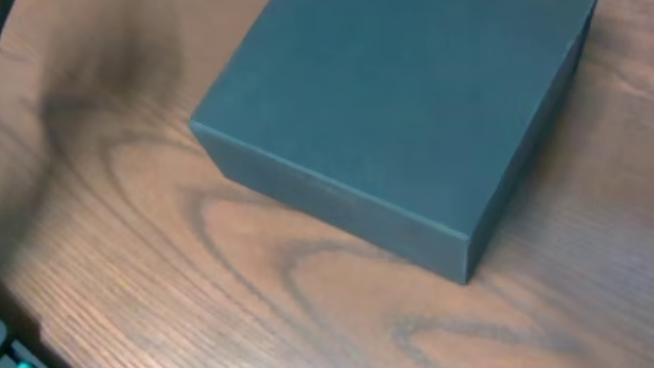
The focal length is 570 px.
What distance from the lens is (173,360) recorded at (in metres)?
0.399

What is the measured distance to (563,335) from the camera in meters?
0.357

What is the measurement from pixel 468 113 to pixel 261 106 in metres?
0.129

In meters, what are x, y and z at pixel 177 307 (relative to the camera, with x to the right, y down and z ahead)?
(-0.113, 0.093, 0.417)

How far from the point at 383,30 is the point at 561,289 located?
200 millimetres

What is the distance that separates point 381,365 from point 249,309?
4.02 inches

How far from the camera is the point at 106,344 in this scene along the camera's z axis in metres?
0.415

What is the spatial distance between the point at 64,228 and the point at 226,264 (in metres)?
0.159

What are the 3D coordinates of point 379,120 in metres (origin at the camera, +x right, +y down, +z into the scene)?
(0.031, -0.038, 0.356)

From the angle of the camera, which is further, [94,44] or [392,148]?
[94,44]

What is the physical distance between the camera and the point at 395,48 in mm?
377

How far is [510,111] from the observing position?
0.340 metres

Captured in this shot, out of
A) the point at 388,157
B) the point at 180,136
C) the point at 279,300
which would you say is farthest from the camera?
the point at 180,136

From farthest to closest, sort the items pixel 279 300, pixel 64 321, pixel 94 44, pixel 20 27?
pixel 20 27 > pixel 94 44 > pixel 64 321 > pixel 279 300

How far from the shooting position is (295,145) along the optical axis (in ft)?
1.185

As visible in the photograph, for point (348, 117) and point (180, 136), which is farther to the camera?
point (180, 136)

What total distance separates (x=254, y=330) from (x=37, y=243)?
218 millimetres

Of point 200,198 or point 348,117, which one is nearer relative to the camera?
point 348,117

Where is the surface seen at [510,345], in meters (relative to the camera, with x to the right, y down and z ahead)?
(0.113, 0.101, 0.360)

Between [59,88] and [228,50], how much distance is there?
0.582 feet

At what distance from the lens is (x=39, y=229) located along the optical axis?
47.6 centimetres

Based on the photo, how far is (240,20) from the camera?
21.01 inches

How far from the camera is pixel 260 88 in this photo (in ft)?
1.267
